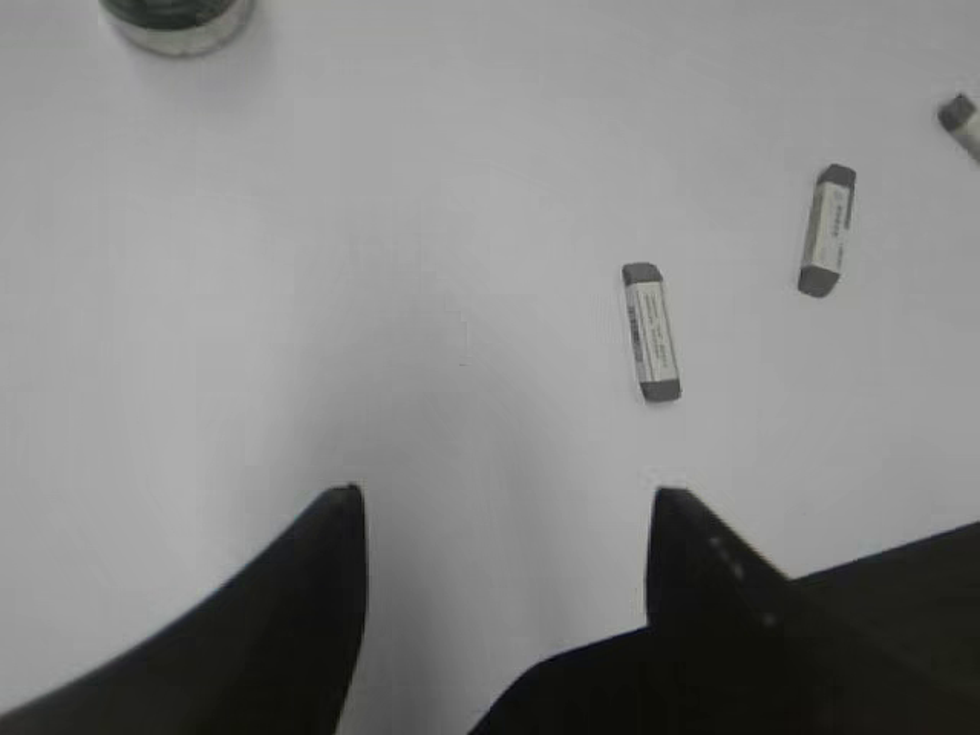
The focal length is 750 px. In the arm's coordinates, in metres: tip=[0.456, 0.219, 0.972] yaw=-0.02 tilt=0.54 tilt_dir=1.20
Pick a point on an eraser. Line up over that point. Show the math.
Eraser: pixel (651, 336)
Spot straight below the gripper: (398, 488)
Error right in the image: about 0.111 m
Error up in the image: about 0.068 m
Image right, in the arm's axes = (cos(yaw), sin(yaw)) = (cos(-0.02), sin(-0.02)) = (1.000, -0.020)
Image up, in the arm's axes = (-sin(yaw), cos(yaw)) = (0.020, 1.000)
Move = error right * image right + error up * image up = 0.111 * (1.000, -0.020) + 0.068 * (0.020, 1.000) = (0.112, 0.066) m
Goal = tip + move = (0.456, 0.219) + (0.112, 0.066) = (0.568, 0.285) m
Distance to move = sqrt(0.112^2 + 0.066^2) = 0.130 m
Lined up already (within 0.02 m)? 0.130 >= 0.02, so no
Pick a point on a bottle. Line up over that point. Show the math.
Bottle: pixel (164, 26)
Spot straight below the gripper: (398, 488)
Error right in the image: about -0.098 m
Error up in the image: about 0.178 m
Image right, in the arm's axes = (cos(yaw), sin(yaw)) = (cos(-0.02), sin(-0.02)) = (1.000, -0.020)
Image up, in the arm's axes = (-sin(yaw), cos(yaw)) = (0.020, 1.000)
Move = error right * image right + error up * image up = -0.098 * (1.000, -0.020) + 0.178 * (0.020, 1.000) = (-0.094, 0.180) m
Goal = tip + move = (0.456, 0.219) + (-0.094, 0.180) = (0.362, 0.399) m
Distance to move = sqrt((-0.094)^2 + 0.180^2) = 0.203 m
Lined up already (within 0.02 m)? 0.203 >= 0.02, so no
